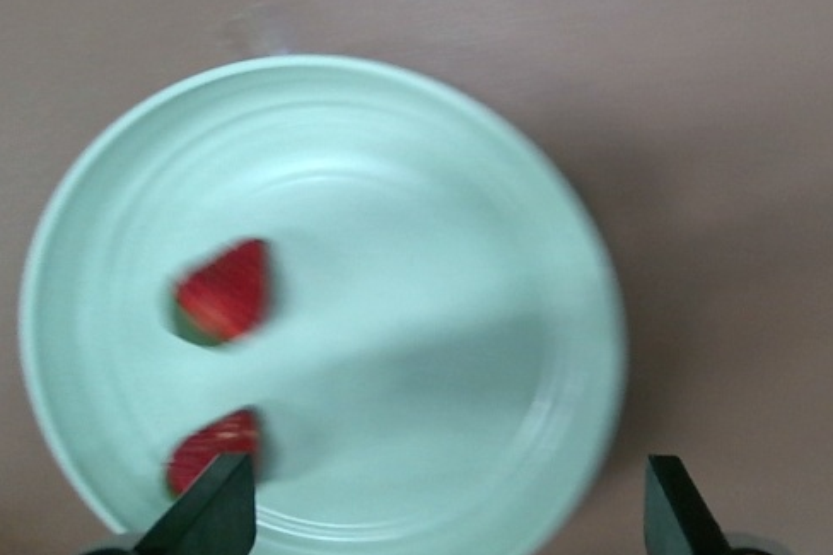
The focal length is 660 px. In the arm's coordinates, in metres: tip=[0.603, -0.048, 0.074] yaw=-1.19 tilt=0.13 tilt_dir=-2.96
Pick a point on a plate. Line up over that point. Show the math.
Plate: pixel (456, 265)
Going straight down, the gripper lands at: (469, 351)
Gap right in the picture ≈ -0.004 m
Gap up in the picture ≈ 0.032 m
Picture right, in the arm's axes = (cos(yaw), sin(yaw)) = (cos(-1.19), sin(-1.19)) = (0.372, -0.928)
Picture up, in the arm's axes = (-sin(yaw), cos(yaw)) = (0.928, 0.372)
Move = gap right × picture right + gap up × picture up = -0.004 × (0.372, -0.928) + 0.032 × (0.928, 0.372) = (0.028, 0.016) m
Goal = tip + move = (0.603, -0.048) + (0.028, 0.016) = (0.631, -0.032) m
Distance to move = √(0.028² + 0.016²) = 0.032 m
Lined up already (within 0.02 m)? 0.032 ≥ 0.02, so no
